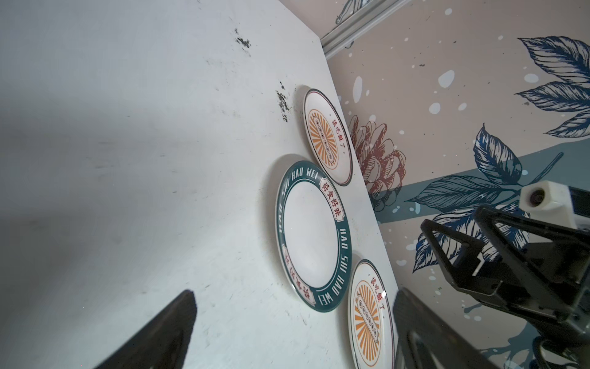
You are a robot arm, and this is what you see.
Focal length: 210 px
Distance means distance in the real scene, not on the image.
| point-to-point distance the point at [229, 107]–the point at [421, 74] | 49 centimeters |
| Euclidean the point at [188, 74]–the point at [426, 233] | 33 centimeters |
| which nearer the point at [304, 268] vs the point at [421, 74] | The point at [304, 268] |
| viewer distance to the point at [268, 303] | 20 centimeters |
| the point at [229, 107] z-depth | 23 centimeters |
